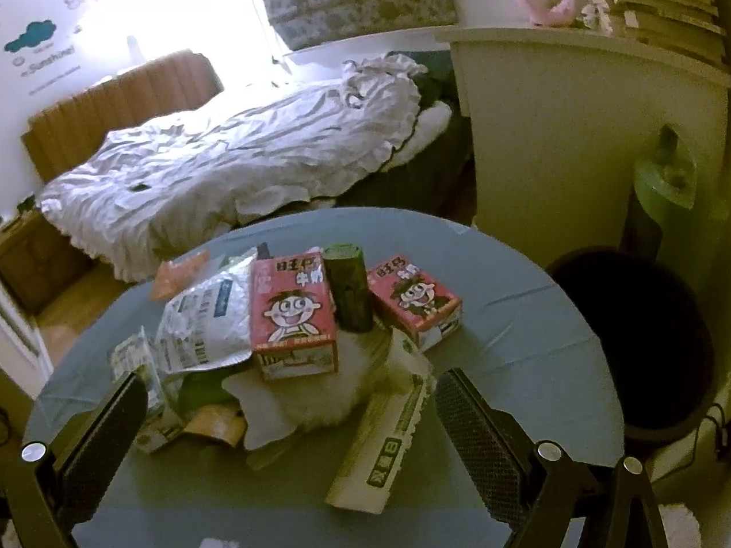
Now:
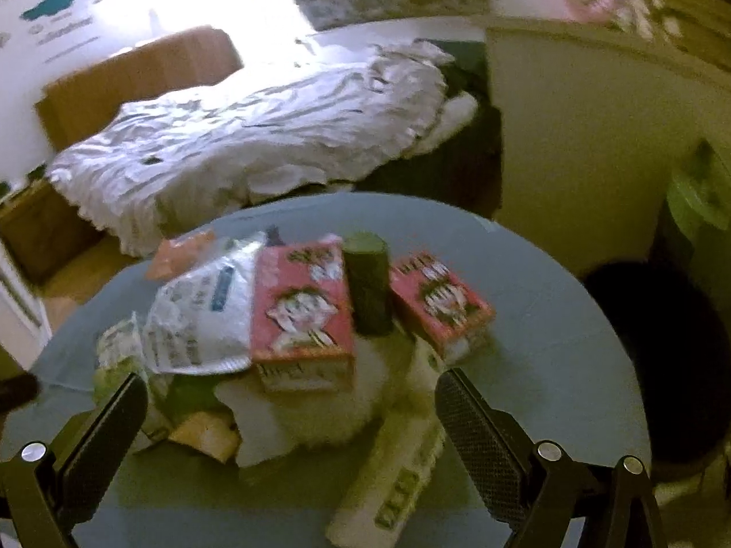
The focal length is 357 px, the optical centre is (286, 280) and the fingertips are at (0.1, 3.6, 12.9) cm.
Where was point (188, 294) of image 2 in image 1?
[193, 305]
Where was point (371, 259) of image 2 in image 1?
[349, 264]
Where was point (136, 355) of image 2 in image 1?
[147, 363]
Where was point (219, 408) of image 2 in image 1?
[227, 400]
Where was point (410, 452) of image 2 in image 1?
[393, 423]
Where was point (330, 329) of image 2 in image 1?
[316, 321]
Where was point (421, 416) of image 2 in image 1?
[399, 393]
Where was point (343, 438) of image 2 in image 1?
[335, 420]
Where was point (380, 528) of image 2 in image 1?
[372, 488]
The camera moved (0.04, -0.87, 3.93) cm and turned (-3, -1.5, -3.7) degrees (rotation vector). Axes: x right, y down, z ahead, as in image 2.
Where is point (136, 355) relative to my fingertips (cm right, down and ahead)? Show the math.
Same point in image 1: (147, 363)
Lens distortion: small
Without the rotation = (147, 363) rotated by (3, 1.5, 3.7) degrees = (155, 334)
Shift in y = 334 - 355 = -21 px
Pixels from centre = 334 - 280 = 54 px
Depth = (focal length * move down - pixels from centre * move ahead) / shift = (357 * (-0.87) - 54 * 3.93) / (-21) = (-310.59 - 212.22) / (-21) = -522.81 / (-21) = 24.9 cm
Right of the camera ≈ -11.4 cm
Down from the camera ≈ 5.7 cm
From the fingertips = (right, down, depth) - fingertips = (-11.4, 5.7, 24.9) - (0.1, 3.6, 12.9) = (-11.5, 2.1, 12.0) cm
Would the fingertips close on that exact spot? no
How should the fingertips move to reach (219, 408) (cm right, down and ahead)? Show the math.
Same point in image 1: (227, 400)
Lens distortion: small
Without the rotation = (227, 400) rotated by (3, 1.5, 3.7) degrees = (231, 375)
Shift in y = 375 - 408 = -33 px
Pixels from centre = 375 - 280 = 95 px
Depth = (focal length * move down - pixels from centre * move ahead) / shift = (357 * (-0.87) - 95 * 3.93) / (-33) = (-310.59 - 373.35) / (-33) = -683.94 / (-33) = 20.7 cm
Right of the camera ≈ -4.1 cm
Down from the camera ≈ 7.9 cm
From the fingertips = (right, down, depth) - fingertips = (-4.1, 7.9, 20.7) - (0.1, 3.6, 12.9) = (-4.2, 4.3, 7.8) cm
Would the fingertips close on that exact spot? no
